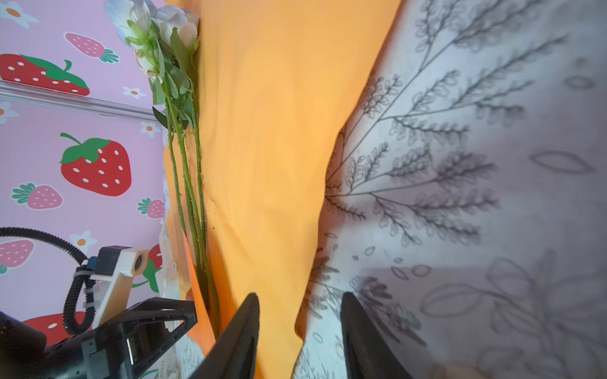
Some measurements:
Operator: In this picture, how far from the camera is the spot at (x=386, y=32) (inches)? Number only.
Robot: 3.4
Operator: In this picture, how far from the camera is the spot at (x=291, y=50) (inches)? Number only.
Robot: 4.9
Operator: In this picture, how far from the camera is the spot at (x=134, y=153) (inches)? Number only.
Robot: 29.7
